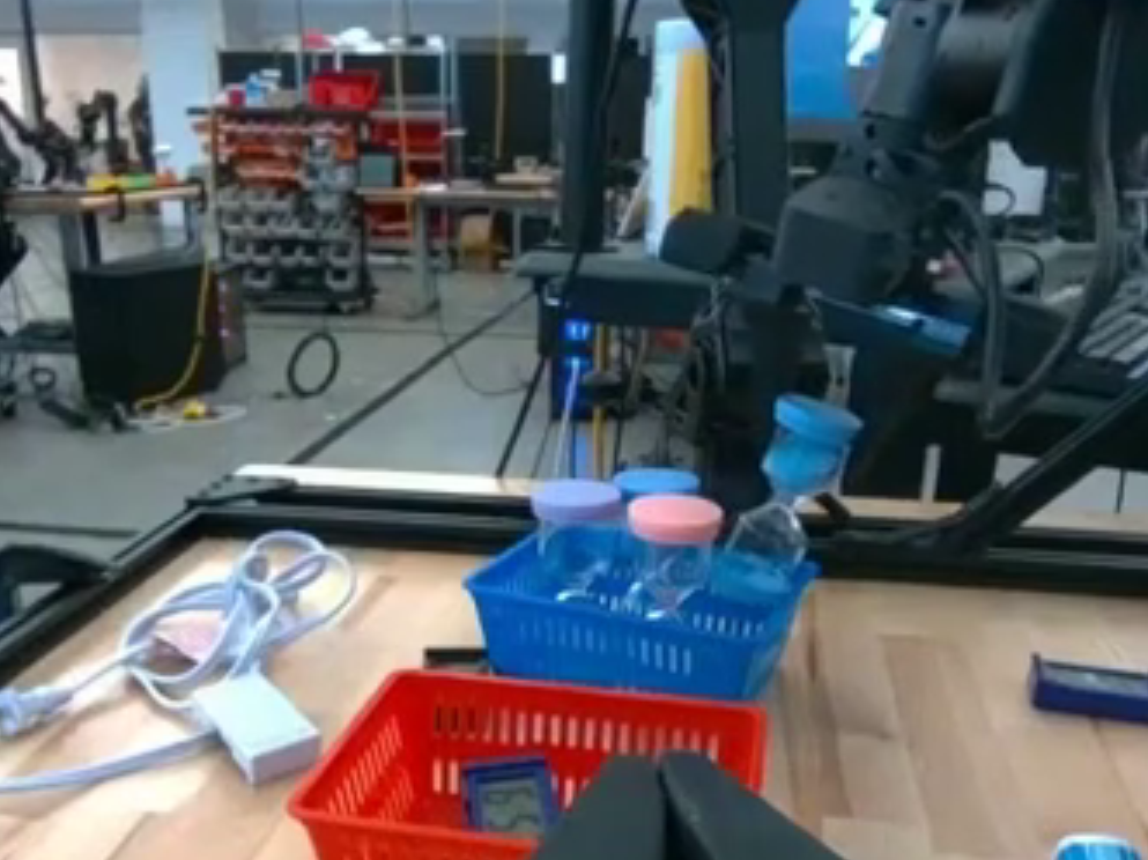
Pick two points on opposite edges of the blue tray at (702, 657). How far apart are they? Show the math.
Actual size ~ 15.0 cm
Edge pixels: (478, 604), (785, 635)
Size in pixels = sqrt((785 - 478)**2 + (635 - 604)**2) = 309 px
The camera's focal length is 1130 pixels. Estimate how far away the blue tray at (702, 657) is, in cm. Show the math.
Distance from the camera = focal length * actual size / size in pixels = 1130 * 15.0 / 309 = 54.9 cm
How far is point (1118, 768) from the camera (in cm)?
50.9
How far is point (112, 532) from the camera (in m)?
3.217
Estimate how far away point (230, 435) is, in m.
4.105
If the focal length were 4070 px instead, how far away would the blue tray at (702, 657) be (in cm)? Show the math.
Distance from the camera = focal length * actual size / size in pixels = 4070 * 15.0 / 309 = 197.6 cm
